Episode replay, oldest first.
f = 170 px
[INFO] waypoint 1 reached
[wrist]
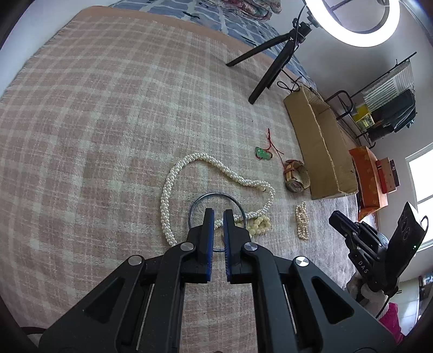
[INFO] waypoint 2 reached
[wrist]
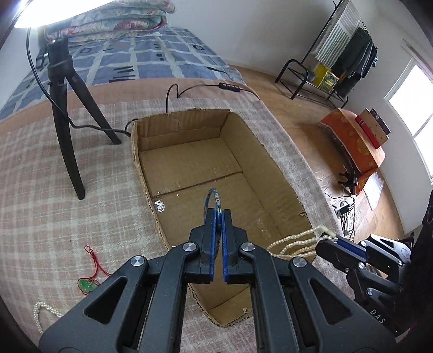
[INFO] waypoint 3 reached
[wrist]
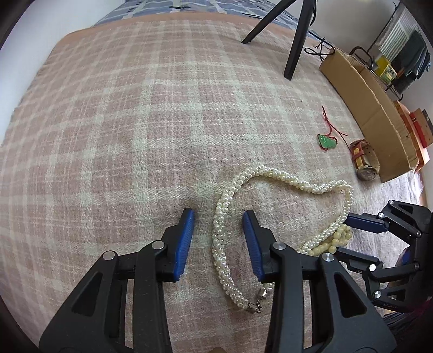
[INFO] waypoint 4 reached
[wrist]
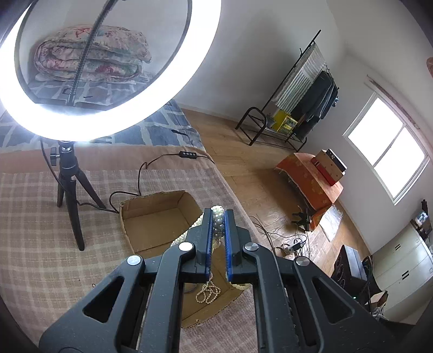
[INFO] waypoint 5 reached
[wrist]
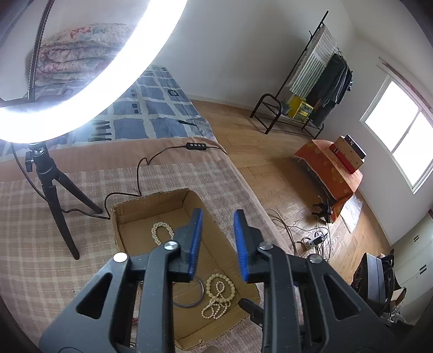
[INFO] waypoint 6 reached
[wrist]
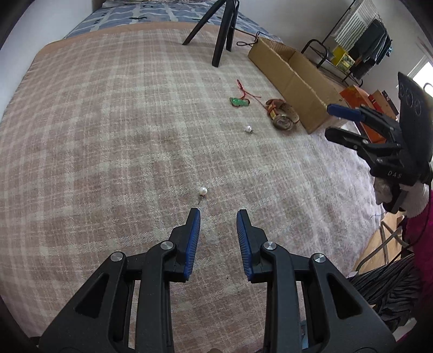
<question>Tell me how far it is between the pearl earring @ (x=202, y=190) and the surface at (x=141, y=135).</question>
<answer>Straight line: 0.095 metres.</answer>
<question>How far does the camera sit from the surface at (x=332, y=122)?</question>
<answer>I'd estimate 0.253 metres.</answer>
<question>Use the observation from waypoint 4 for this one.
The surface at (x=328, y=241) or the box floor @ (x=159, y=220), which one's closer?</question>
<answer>That would be the box floor @ (x=159, y=220).</answer>
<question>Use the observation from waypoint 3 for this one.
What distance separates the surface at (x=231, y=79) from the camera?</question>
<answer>I'd estimate 0.174 metres.</answer>
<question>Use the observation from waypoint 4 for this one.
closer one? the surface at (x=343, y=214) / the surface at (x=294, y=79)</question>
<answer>That would be the surface at (x=294, y=79).</answer>
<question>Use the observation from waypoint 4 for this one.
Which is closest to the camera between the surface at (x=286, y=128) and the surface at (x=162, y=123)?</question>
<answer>That would be the surface at (x=162, y=123).</answer>
